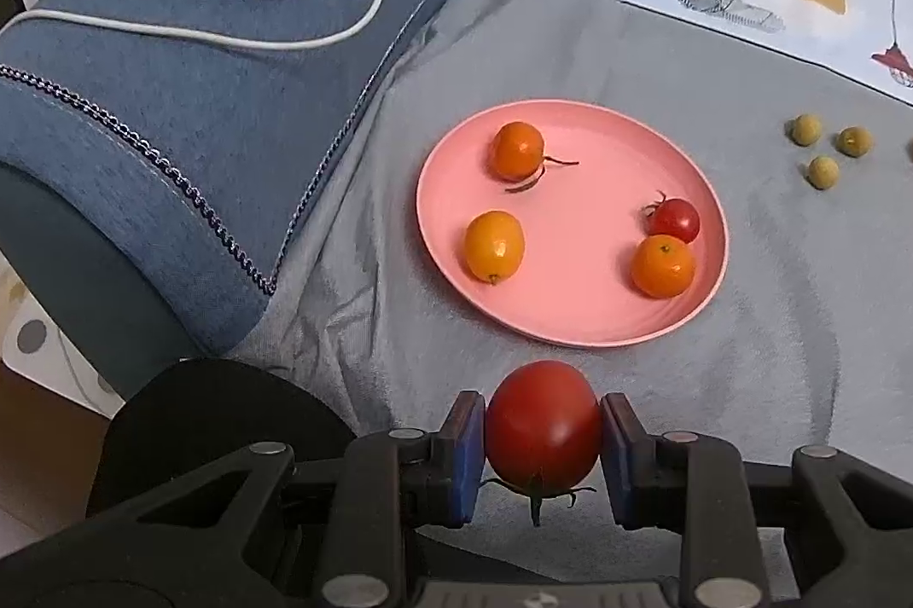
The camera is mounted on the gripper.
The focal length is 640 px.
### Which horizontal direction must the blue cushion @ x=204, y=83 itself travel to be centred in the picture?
Right

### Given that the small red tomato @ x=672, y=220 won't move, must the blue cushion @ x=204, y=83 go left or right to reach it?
Right

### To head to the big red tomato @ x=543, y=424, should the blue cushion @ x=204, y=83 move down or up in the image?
Down

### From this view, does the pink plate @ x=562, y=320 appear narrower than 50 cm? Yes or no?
Yes

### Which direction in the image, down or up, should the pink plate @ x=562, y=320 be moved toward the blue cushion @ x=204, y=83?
Up

